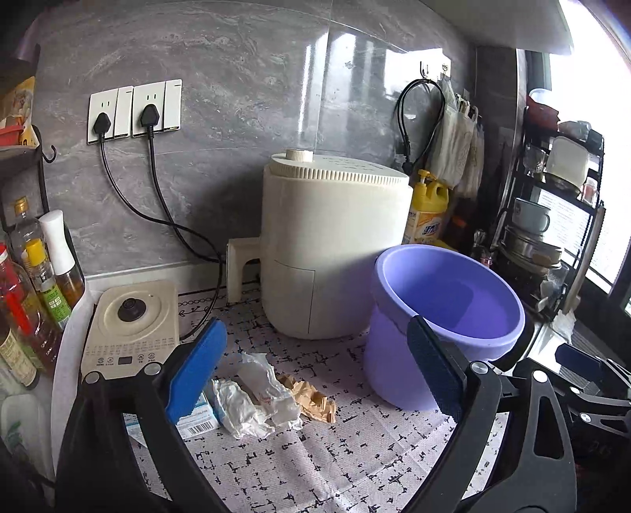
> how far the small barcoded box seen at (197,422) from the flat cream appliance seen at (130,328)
Approx. 20.0 cm.
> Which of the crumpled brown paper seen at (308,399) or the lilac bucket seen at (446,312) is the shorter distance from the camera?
The crumpled brown paper.
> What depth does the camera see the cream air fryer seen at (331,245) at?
Approx. 28.4 cm.
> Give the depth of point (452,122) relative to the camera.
Approx. 50.3 cm.
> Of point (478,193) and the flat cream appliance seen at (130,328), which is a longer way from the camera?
Point (478,193).
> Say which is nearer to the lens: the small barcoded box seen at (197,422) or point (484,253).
The small barcoded box seen at (197,422).
